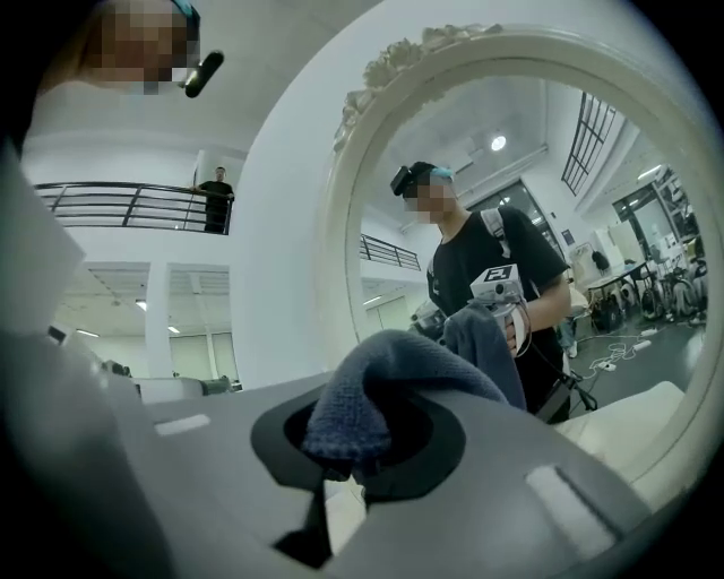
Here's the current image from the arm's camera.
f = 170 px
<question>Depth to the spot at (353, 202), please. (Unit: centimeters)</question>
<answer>about 25cm</answer>
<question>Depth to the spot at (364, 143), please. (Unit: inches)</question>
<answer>about 8in</answer>
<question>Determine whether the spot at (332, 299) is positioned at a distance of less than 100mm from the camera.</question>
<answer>no</answer>
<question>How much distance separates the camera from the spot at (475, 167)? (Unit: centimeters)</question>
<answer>about 396cm</answer>
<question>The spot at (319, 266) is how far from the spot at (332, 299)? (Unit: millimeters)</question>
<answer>about 52mm</answer>
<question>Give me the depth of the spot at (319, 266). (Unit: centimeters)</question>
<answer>about 25cm</answer>
